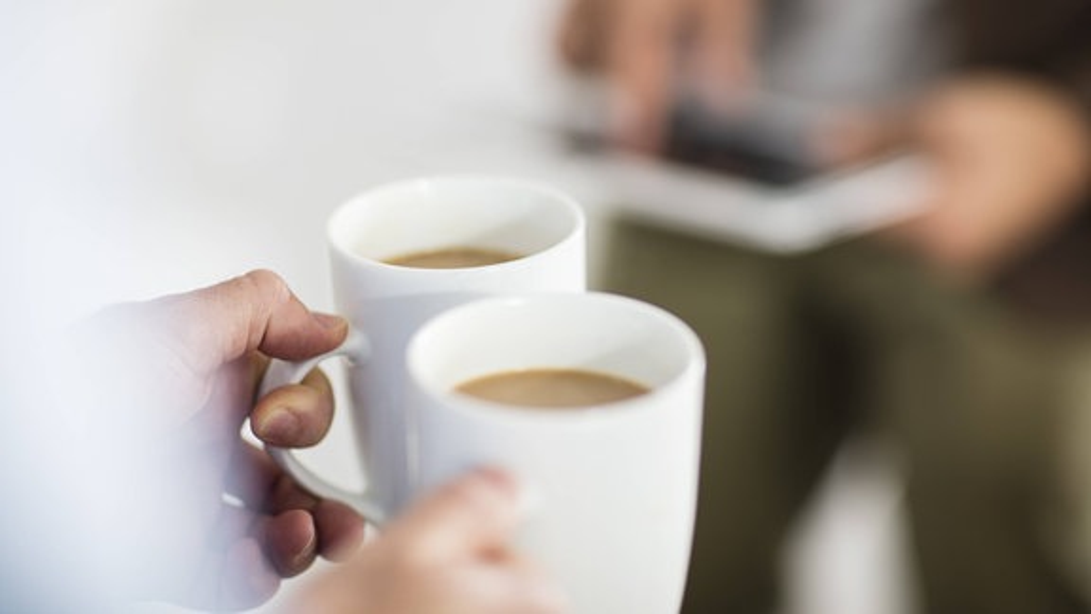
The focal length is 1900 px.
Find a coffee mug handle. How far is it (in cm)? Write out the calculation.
Location: (288, 455)
Edge pixels: (305, 361), (334, 499)
Size in pixels = sqrt((334 - 305)^2 + (499 - 361)^2) = 141 px
Real size ≈ 4.6 cm
Distance from the camera = focal length * real size / size in pixels = 1900 * 4.6 / 141 = 62.0 cm
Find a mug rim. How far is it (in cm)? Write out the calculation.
Location: (550, 414)
Edge pixels: (406, 368), (705, 357)
Size in pixels = sqrt((705 - 406)^2 + (368 - 357)^2) = 299 px
Real size ≈ 8.4 cm
Distance from the camera = focal length * real size / size in pixels = 1900 * 8.4 / 299 = 53.4 cm
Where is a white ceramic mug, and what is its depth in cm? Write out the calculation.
Location: (425, 298)
Edge pixels: (300, 480), (508, 180)
Size in pixels = sqrt((508 - 300)^2 + (480 - 180)^2) = 365 px
Real size ≈ 12.1 cm
Distance from the camera = focal length * real size / size in pixels = 1900 * 12.1 / 365 = 63.0 cm
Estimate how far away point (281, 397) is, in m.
0.622
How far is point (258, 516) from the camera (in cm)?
68.1
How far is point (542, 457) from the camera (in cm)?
51.9
